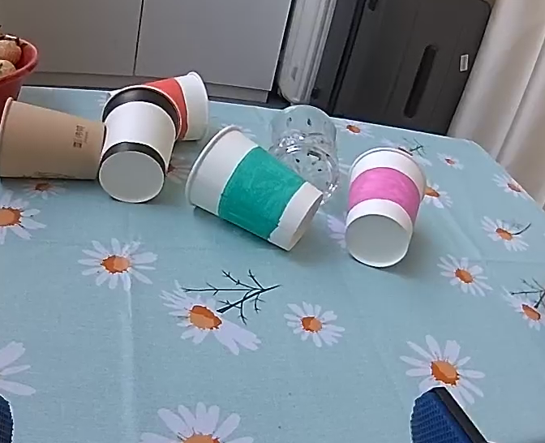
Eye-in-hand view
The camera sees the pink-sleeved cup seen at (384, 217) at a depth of fifteen inches.
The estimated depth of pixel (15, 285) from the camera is twelve inches.
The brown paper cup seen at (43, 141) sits fifteen inches from the camera.
